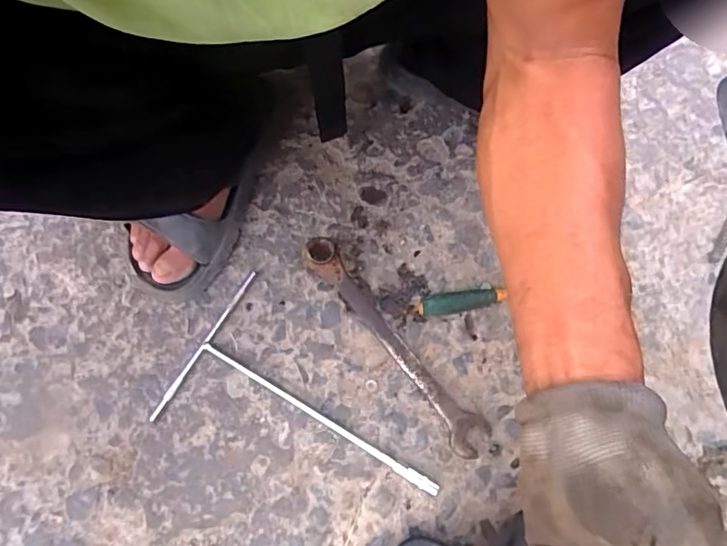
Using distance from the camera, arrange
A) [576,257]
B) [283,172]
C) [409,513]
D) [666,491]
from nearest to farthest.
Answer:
[666,491]
[576,257]
[409,513]
[283,172]

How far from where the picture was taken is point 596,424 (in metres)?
0.238

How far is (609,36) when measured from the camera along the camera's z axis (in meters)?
0.314

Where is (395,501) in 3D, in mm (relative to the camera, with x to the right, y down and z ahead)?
(31, 224, 505)

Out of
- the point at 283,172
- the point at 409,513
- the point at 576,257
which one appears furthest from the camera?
the point at 283,172

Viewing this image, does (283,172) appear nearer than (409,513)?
No

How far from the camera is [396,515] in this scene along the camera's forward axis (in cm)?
50.2

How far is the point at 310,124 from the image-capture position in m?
0.645

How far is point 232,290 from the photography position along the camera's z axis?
56.8 cm

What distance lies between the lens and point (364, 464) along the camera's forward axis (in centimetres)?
51.5

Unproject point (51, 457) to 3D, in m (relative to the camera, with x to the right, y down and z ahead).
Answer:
(-0.314, 0.186, 0.522)

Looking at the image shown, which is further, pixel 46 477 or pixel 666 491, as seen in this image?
pixel 46 477

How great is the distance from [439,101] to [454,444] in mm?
407

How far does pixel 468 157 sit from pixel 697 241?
0.282 metres

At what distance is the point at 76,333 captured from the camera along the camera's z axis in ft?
1.832

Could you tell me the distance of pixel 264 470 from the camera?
20.22 inches

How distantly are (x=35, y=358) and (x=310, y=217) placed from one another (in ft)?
1.081

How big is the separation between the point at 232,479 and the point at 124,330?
0.198 metres

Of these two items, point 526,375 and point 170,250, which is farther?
point 170,250

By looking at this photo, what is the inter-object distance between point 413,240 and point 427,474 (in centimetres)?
25.1

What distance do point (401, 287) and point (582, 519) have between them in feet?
1.173

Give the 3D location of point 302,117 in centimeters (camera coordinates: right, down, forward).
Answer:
(-7.7, -19.5, 64.5)

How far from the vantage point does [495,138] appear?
33.8 centimetres
